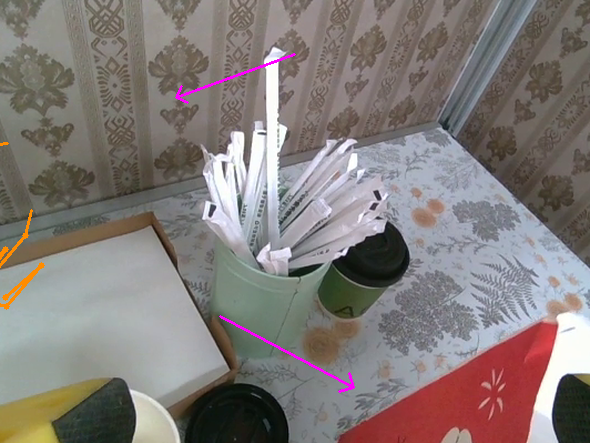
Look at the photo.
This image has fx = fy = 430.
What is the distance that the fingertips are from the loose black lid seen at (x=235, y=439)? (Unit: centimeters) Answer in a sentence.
It's 34 cm.
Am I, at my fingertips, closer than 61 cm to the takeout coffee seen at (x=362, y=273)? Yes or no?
Yes.
